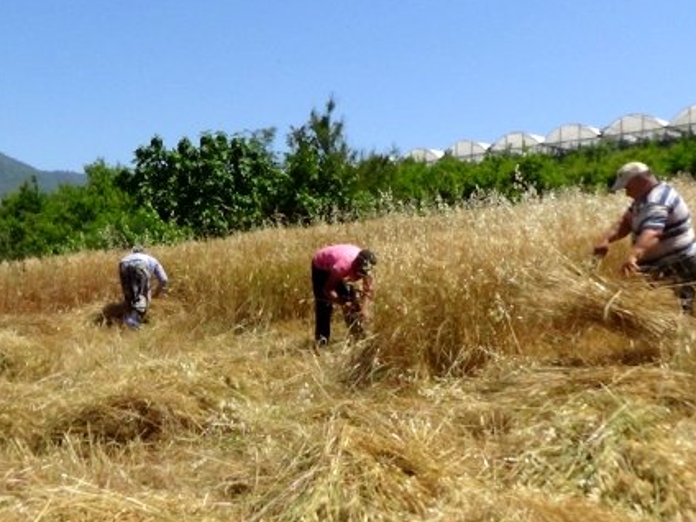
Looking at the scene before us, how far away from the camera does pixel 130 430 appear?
4874 mm

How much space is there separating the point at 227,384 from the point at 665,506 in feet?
9.99

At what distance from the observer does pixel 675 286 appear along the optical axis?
16.1 feet

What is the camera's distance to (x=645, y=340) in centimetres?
464

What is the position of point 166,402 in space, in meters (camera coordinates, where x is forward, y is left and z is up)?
(5.06, 1.04, -0.82)

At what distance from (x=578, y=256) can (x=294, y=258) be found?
15.7 ft

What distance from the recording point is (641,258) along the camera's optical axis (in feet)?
18.0

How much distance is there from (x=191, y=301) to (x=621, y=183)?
6941mm

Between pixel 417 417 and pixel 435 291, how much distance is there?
1.33 m

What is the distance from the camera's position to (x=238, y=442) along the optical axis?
4358mm

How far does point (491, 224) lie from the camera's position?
694cm

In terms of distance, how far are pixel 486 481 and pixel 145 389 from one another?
2.46 metres

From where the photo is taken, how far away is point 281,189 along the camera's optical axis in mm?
25508

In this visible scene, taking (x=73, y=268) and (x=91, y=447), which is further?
(x=73, y=268)

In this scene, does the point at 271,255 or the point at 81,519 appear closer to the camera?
the point at 81,519

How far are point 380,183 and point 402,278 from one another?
67.4ft

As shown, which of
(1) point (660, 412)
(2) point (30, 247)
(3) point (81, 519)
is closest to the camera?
(3) point (81, 519)

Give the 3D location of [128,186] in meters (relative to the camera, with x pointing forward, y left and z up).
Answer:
(28.68, 7.16, 2.44)

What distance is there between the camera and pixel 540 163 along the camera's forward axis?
30835 mm

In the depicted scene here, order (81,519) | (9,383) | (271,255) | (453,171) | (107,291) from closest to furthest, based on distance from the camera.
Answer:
(81,519), (9,383), (271,255), (107,291), (453,171)

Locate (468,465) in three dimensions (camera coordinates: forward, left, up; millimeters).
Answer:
(3618, -486, -826)

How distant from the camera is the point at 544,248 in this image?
5.69 m

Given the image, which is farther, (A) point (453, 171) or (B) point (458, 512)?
(A) point (453, 171)
